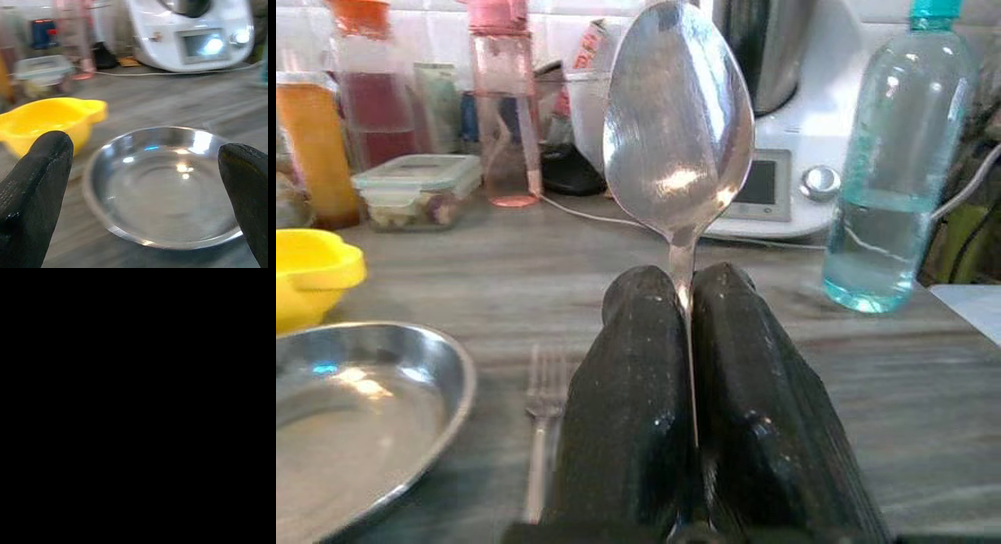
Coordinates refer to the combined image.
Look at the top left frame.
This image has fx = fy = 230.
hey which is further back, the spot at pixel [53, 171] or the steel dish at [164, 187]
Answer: the steel dish at [164, 187]
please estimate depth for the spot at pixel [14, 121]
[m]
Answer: 0.268 m
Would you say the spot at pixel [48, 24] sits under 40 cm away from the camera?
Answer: no
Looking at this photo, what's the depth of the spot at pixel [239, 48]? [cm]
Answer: 53.4 cm
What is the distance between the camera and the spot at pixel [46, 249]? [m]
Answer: 0.073 m
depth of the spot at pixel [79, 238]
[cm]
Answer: 17.9 cm
